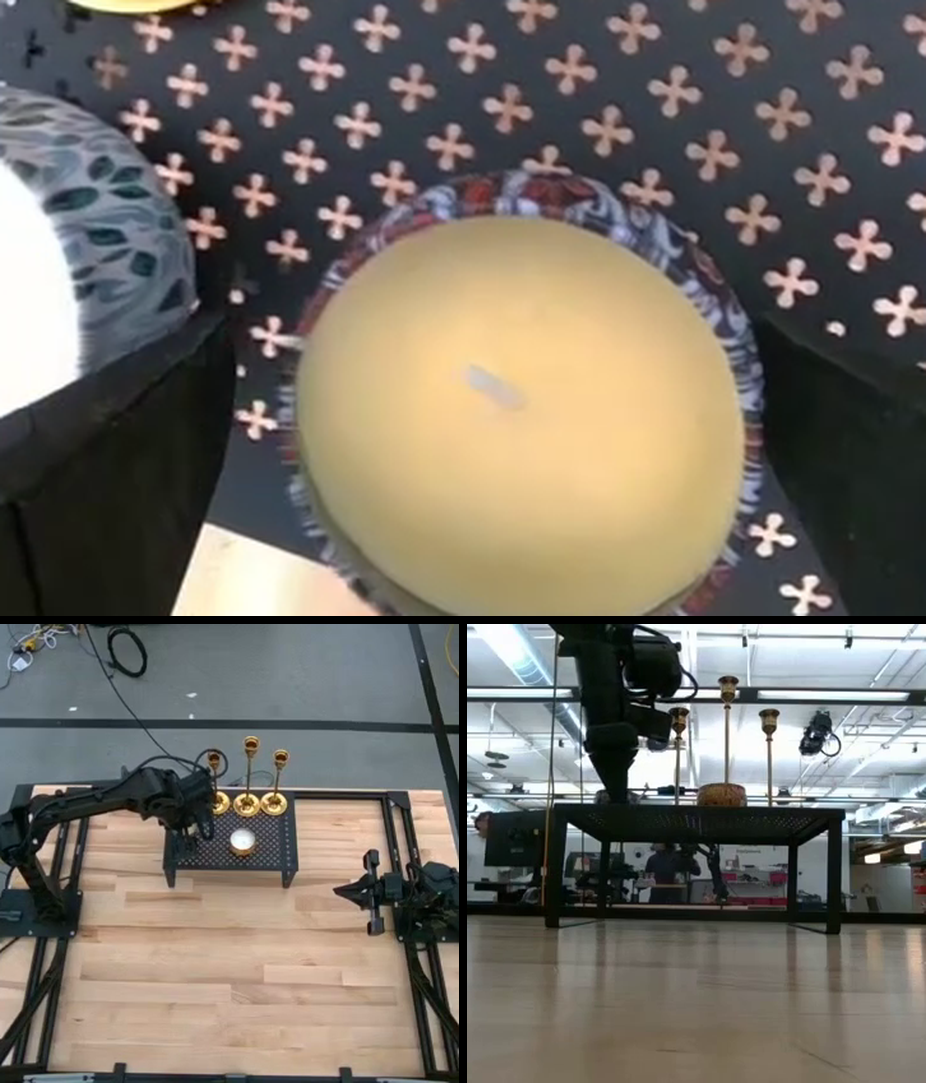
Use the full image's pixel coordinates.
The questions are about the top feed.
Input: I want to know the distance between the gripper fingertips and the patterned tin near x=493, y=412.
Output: Roughly 0.6 inches
